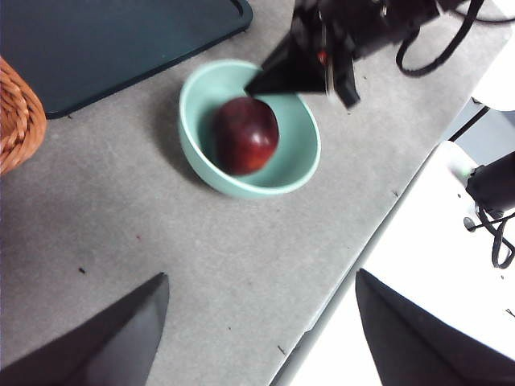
**Question:** Is the apple less than 0.4m from the gripper's fingertips?
**Answer:** Yes.

**Question:** Before grasping the wicker basket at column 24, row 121, does the gripper need to go left?
**Answer:** Yes.

**Question:** The wicker basket - up or down from the gripper's centerline in the wrist image? Answer in a sentence.
**Answer:** The answer is up.

**Question:** Tell me which way, left or right, the TCP should go for the bowl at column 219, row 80. Tell me briefly.
**Answer:** Left.

**Question:** What's the approach distance from the fingertips to the bowl? Tell me briefly.
**Answer:** About 0.219m.

